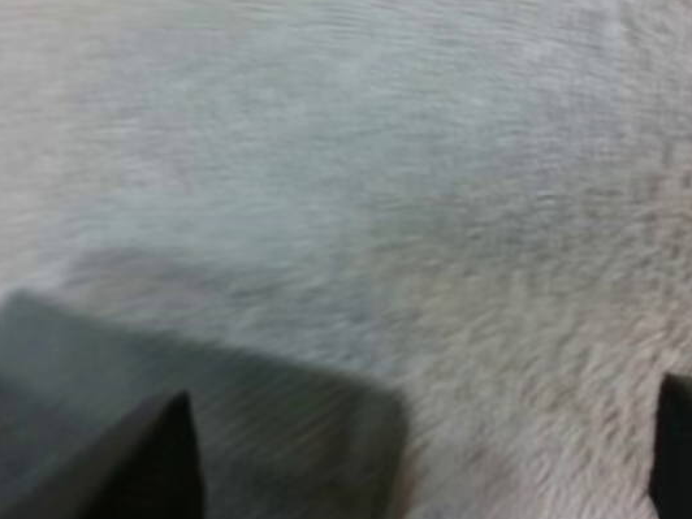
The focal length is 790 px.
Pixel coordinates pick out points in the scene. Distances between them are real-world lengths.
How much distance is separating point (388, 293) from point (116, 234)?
0.066 metres

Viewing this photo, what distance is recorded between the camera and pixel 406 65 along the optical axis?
0.544 ft

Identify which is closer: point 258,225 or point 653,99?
point 653,99

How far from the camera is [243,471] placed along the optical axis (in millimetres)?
176

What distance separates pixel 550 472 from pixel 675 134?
0.070m

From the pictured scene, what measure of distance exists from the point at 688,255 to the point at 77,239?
5.29 inches

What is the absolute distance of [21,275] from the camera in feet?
0.639

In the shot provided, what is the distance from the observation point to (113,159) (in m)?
0.187

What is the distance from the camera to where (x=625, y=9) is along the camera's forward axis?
0.153m

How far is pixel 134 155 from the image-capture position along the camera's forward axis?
18.6cm

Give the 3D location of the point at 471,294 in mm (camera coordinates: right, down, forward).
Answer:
(26, 7, 161)

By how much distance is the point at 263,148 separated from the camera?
0.576 ft

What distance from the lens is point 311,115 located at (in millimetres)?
172

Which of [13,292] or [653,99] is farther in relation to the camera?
[13,292]

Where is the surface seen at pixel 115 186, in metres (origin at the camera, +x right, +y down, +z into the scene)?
(-0.053, -0.017, 0.187)

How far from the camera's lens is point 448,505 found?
161mm

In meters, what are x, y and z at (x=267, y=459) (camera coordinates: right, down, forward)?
(-0.017, 0.044, 0.174)

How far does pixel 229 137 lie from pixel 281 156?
0.044ft

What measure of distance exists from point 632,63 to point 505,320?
5.6cm

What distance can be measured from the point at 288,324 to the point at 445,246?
3.9 cm
